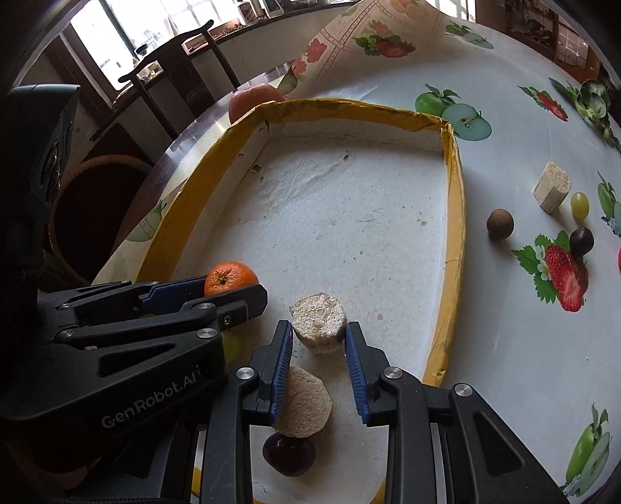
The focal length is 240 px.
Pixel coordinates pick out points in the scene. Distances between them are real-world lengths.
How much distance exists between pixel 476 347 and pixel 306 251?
0.423 ft

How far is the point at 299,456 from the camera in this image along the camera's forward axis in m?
0.09

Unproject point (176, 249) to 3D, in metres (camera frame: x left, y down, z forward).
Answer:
(0.108, -0.013, 0.161)

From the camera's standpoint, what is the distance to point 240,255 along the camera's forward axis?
175 mm

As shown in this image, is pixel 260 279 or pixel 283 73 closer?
pixel 260 279

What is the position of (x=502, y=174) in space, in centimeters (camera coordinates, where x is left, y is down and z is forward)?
(-16.8, -8.4, 15.6)

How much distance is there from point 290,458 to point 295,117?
262 millimetres

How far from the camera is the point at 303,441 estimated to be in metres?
0.10

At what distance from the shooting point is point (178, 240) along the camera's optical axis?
0.16 metres

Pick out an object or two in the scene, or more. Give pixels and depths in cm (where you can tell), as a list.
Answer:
- beige crumbly puck (319, 321): 12.2 cm
- brown round fruit (500, 223): 12.4 cm
- dark fruit (288, 453): 9.2 cm
- beige block (551, 192)
- green grape (579, 205)
- dark grape (581, 240)

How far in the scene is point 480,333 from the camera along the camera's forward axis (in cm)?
11.7

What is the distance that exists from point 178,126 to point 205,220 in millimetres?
1008

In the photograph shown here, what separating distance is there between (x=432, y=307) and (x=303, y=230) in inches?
4.03

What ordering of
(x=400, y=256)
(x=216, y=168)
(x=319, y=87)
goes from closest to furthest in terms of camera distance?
(x=400, y=256), (x=216, y=168), (x=319, y=87)

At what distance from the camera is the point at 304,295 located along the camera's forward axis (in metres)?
0.15

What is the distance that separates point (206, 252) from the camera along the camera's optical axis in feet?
0.60

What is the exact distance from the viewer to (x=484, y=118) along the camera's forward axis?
17.5 cm

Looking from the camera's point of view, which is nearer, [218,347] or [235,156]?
[218,347]
